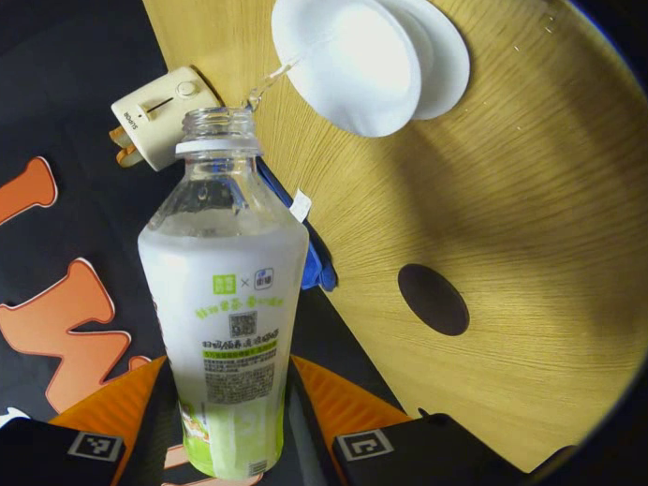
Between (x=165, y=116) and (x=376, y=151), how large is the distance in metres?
0.325

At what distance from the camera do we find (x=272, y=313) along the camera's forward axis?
0.296 ft

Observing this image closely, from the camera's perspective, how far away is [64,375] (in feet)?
1.272

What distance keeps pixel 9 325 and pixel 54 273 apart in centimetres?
20.2

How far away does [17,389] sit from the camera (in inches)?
13.26

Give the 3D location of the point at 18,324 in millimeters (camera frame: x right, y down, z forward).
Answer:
(-619, 218, 360)

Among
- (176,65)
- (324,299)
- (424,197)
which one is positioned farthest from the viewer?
(324,299)

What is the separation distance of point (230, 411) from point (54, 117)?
24.92 inches

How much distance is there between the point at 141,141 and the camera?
1.185 ft

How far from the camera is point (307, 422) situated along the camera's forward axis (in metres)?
0.086

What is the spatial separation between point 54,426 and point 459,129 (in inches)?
10.00

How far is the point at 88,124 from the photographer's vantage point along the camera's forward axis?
39.3 cm

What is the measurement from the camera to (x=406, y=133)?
0.696 feet

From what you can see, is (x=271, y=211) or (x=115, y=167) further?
(x=115, y=167)

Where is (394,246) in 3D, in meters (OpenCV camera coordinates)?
(0.081, 0.005, 0.333)

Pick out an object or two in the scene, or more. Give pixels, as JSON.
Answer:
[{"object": "light wooden table", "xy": [527, 200]}, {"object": "white round teacup", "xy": [349, 60]}, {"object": "dark round coaster", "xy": [433, 300]}]

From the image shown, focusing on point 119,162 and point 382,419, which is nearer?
point 382,419

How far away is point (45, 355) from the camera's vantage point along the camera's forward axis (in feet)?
1.239
